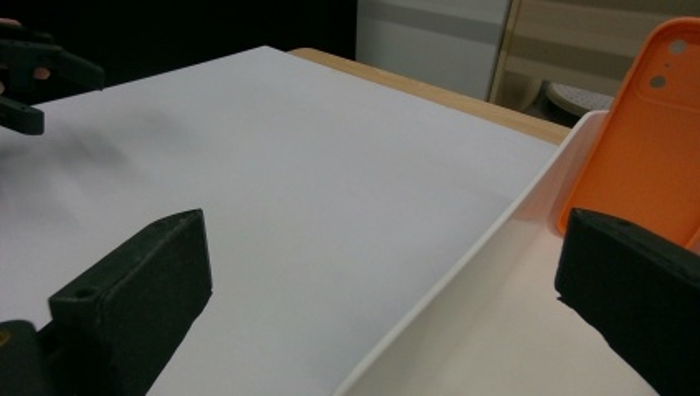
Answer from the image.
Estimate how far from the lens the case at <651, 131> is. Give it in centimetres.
22.3
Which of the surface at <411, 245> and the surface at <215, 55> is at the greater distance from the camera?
surface at <215, 55>
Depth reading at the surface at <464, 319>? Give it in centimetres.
19.5
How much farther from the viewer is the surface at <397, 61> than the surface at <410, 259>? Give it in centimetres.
135.7
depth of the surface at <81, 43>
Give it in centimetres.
90.4
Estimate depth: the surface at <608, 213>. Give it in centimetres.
25.3
